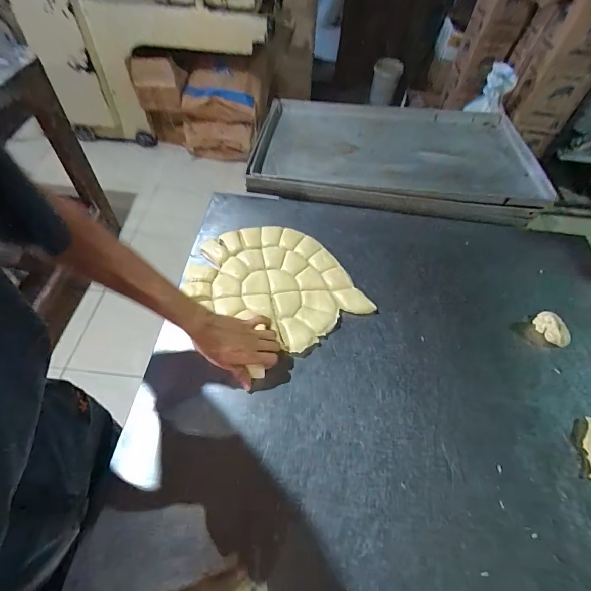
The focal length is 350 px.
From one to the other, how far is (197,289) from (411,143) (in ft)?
2.467

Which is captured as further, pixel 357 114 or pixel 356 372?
pixel 357 114

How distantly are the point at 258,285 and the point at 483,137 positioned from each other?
2.710 ft

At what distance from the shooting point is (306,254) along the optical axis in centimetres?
70.5

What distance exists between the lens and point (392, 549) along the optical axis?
45.5cm

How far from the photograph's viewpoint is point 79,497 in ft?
1.467

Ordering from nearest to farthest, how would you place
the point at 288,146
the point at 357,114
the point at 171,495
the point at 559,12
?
the point at 171,495, the point at 288,146, the point at 357,114, the point at 559,12

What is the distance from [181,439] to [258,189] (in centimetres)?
57.0

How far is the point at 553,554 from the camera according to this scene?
0.455 metres

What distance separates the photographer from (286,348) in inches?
23.63

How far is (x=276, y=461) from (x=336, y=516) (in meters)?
0.108

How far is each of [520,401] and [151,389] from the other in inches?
23.52

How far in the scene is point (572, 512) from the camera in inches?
18.93

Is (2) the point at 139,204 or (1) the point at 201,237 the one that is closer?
(1) the point at 201,237

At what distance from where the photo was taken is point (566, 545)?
0.459 metres

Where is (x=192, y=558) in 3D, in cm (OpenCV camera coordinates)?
(-13.2, 33.5, 43.9)

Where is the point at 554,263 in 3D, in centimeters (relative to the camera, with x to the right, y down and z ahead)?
(54.6, -6.7, 72.9)

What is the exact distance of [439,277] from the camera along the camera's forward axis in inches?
28.65

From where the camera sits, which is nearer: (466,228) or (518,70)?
(466,228)

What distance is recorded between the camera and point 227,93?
1.975m

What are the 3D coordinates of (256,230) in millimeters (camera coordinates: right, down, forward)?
(-81, -136, 724)

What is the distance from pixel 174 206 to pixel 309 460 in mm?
1762

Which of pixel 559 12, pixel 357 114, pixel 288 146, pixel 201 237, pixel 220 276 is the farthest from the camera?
pixel 559 12
